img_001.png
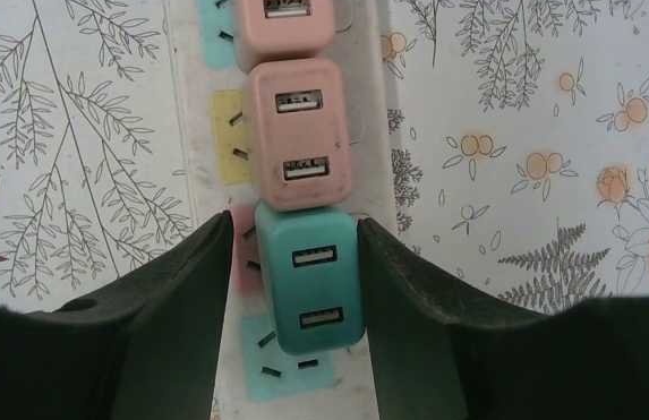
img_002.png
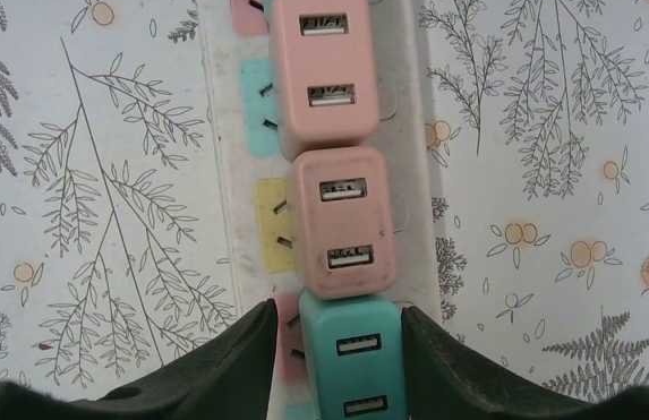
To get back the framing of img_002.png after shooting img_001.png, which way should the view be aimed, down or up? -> Up.
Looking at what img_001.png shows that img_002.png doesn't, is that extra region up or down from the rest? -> Down.
